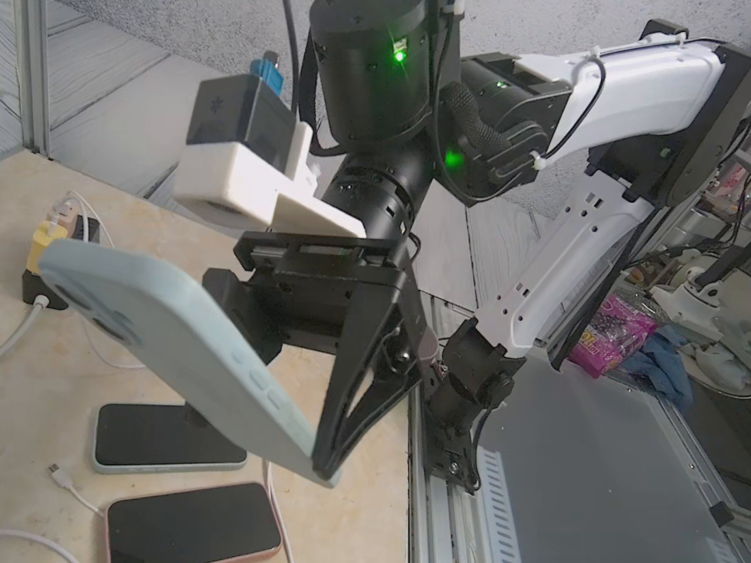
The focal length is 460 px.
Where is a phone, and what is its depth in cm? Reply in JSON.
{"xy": [190, 531], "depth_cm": 39.3}
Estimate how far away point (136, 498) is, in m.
0.40
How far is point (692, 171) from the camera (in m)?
0.42
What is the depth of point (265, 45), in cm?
68.0
